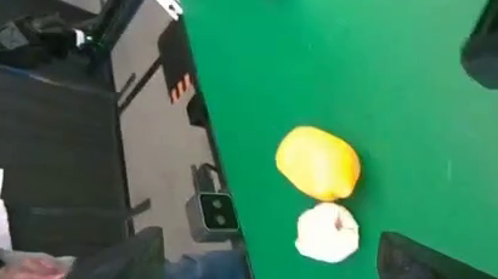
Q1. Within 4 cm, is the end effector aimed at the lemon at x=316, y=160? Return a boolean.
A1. false

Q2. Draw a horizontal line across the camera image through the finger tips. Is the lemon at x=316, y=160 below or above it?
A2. above

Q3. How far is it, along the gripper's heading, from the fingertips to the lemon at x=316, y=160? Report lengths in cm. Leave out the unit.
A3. 18.4

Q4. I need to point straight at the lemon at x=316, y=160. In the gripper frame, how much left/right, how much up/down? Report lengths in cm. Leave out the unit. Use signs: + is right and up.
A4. 4.8, -3.5

